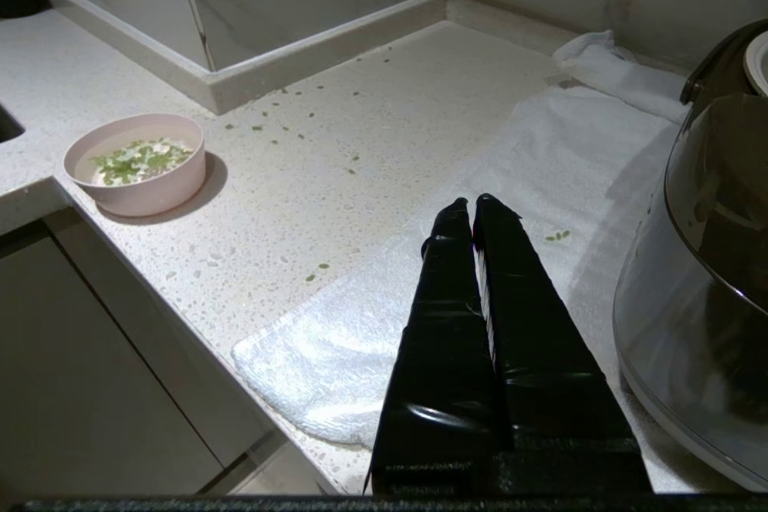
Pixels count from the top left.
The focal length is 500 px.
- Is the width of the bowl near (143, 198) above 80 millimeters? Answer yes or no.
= yes
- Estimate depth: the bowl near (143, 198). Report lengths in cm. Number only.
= 44.0
